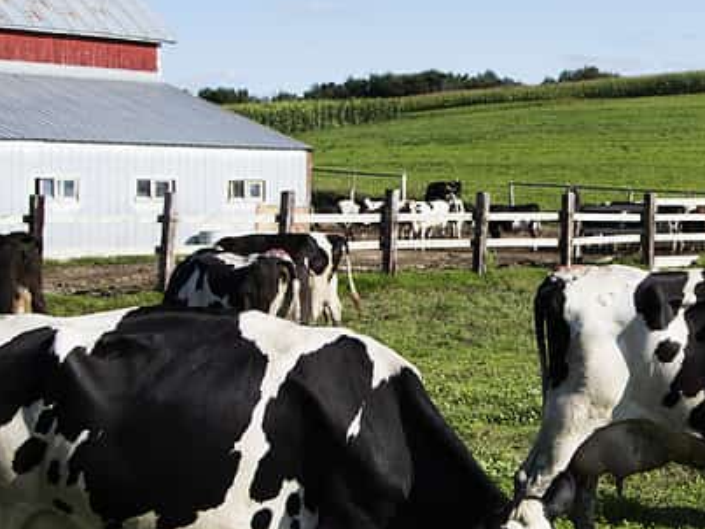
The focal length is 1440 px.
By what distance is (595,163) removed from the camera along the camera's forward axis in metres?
60.2

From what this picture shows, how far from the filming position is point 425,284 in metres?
24.0

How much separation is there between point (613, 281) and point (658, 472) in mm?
3088

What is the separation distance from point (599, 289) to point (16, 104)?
28039 millimetres

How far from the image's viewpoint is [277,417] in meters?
6.00

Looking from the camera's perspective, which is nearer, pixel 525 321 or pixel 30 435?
pixel 30 435

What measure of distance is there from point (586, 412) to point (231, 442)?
107 inches

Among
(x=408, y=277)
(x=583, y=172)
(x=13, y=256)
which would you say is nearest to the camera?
(x=13, y=256)

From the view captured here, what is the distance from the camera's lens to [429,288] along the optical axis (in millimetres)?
23651

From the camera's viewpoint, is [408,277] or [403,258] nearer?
[408,277]

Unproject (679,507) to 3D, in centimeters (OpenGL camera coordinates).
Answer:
(227, -169, -992)

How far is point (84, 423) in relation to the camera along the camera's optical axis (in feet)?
19.5

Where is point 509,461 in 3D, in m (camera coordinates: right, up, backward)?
(1.19, -1.49, -10.94)

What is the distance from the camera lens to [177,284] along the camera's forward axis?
50.8 ft

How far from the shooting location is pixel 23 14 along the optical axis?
3804 cm

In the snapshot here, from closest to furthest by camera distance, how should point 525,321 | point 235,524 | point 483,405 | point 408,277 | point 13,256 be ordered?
point 235,524, point 483,405, point 13,256, point 525,321, point 408,277

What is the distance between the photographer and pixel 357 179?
57166 millimetres

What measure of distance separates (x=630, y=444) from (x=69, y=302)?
48.0 feet

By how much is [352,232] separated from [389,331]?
15838 mm

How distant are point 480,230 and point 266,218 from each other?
4148 mm

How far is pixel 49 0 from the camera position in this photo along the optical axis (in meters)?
38.9

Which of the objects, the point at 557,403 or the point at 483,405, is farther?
the point at 483,405

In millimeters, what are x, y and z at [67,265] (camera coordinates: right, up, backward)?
(-5469, 1, -29155)
